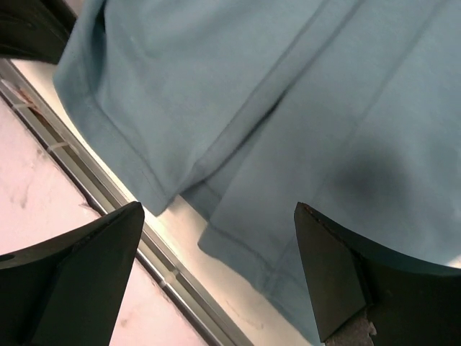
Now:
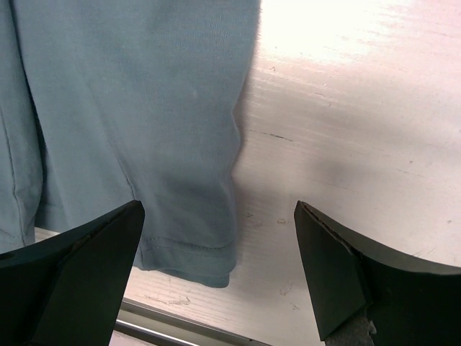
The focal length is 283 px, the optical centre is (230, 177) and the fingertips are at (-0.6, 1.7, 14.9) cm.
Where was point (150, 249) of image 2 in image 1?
[278, 280]
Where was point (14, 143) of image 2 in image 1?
[231, 129]
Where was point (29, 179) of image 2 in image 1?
[214, 161]
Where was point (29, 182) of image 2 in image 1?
[212, 163]
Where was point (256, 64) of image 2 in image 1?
out of view
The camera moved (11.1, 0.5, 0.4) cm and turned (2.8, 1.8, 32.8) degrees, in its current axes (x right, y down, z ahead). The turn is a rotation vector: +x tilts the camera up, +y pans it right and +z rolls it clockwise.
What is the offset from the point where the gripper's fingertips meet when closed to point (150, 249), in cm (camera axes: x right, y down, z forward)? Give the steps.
Same point in image 1: (278, 280)
Lens distortion: small
Without the rotation = (278, 280) rotated by (-2.8, -1.8, -32.8) degrees = (322, 254)
Parallax in x = 322 - 150 = 172 px
Pixels from centre = 322 - 230 = 92 px
Depth = (focal length * move right - pixels from centre * move ahead) / parallax = (283 * 11.1 - 92 * 0.4) / 172 = (3141.3 - 36.8) / 172 = 3104.5 / 172 = 18.0 cm
Right of the camera = (x - centre x) * depth / focal length = (150 - 230) * 18.0 / 283 = -5.1 cm
Down from the camera = (y - centre y) * depth / focal length = (249 - 177) * 18.0 / 283 = 4.6 cm
From the fingertips = (right, down, depth) - fingertips = (-5.1, 4.6, 18.0) - (-0.6, 1.7, 14.9) = (-4.5, 2.9, 3.1) cm
Between the fingers? no
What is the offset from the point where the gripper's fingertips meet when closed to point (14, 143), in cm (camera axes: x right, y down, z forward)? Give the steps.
Same point in image 1: (231, 129)
Lens distortion: small
Without the rotation = (231, 129) rotated by (-2.8, -1.8, -32.8) degrees = (200, 152)
Parallax in x = 200 - 14 = 186 px
Pixels from centre = 200 - 230 = -30 px
Depth = (focal length * move right - pixels from centre * move ahead) / parallax = (283 * 11.1 - (-30) * 0.4) / 186 = (3141.3 - (-12)) / 186 = 3153.3 / 186 = 17.0 cm
Right of the camera ~ -13.2 cm
Down from the camera ~ -2.0 cm
From the fingertips = (right, down, depth) - fingertips = (-13.2, -2.0, 17.0) - (-0.6, 1.7, 14.9) = (-12.6, -3.7, 2.1) cm
Between the fingers? no
